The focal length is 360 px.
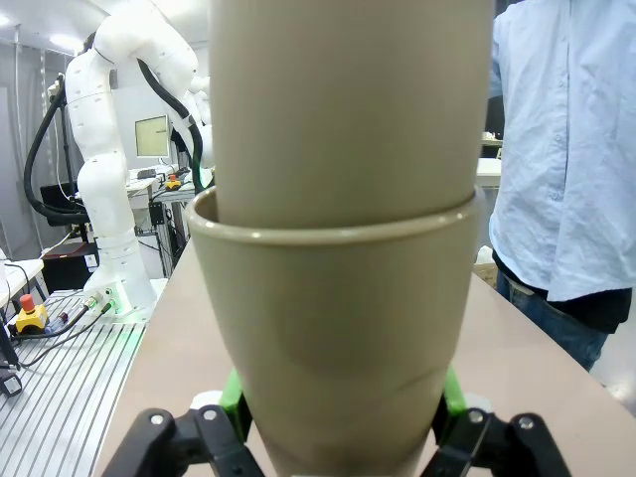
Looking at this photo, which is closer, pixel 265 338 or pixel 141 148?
pixel 265 338

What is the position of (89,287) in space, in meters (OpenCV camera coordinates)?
(-0.585, 0.099, 0.785)

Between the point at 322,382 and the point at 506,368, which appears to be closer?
the point at 322,382

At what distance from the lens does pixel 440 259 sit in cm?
6.7

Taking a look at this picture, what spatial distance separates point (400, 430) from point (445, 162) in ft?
0.237

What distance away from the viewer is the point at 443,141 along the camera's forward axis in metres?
0.060

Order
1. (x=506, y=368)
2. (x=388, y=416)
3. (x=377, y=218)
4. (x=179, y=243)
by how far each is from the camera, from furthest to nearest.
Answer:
(x=179, y=243) > (x=506, y=368) > (x=388, y=416) > (x=377, y=218)

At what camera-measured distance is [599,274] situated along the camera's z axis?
0.450m

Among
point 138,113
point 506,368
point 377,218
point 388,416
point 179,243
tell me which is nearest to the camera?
point 377,218

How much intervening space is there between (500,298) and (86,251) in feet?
7.453

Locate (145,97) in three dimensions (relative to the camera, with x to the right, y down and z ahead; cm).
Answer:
(-167.2, -146.5, 297.6)

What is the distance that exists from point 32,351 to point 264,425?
88.5 cm

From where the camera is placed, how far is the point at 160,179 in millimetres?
2488

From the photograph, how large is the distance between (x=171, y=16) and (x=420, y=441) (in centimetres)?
481.0

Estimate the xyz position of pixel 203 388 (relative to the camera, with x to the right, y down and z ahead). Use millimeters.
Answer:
(-143, 173, 406)

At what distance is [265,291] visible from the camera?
0.223 ft

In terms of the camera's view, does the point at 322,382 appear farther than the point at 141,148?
No

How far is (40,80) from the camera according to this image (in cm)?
312.8

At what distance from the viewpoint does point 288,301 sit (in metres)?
0.067

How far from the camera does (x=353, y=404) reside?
0.080 m

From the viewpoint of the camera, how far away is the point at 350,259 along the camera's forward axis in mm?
62

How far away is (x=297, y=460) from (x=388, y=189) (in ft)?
0.286

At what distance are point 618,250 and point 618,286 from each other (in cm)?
5.9
